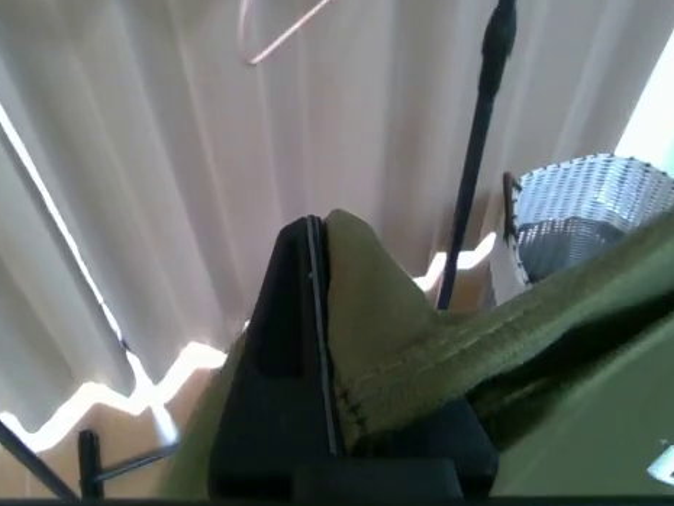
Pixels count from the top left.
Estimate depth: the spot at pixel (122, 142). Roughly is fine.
29 in
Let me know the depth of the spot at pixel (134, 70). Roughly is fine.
26 in
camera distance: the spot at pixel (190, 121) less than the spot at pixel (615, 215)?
yes
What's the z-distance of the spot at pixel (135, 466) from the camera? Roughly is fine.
38 in
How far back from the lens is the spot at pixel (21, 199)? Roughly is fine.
27 in
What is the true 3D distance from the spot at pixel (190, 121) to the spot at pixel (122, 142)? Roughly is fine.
5 in
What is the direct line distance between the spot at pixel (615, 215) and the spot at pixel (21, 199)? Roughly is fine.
46 in
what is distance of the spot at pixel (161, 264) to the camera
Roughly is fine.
36 in
